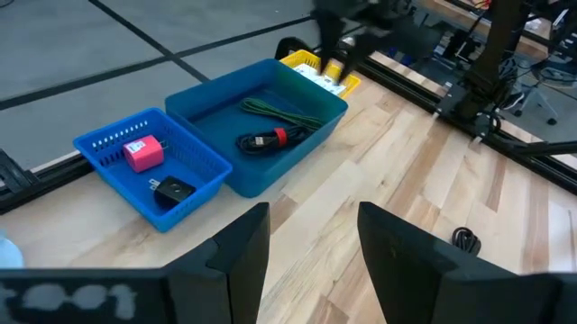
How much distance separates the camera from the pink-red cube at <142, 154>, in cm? 37.0 cm
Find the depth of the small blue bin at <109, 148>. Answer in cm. 36.9 cm
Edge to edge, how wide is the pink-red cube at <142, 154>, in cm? 4.5 cm
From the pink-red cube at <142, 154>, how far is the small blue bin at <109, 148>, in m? 0.043 m
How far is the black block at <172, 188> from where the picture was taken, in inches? 13.7 in
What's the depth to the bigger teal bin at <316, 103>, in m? 0.547 m
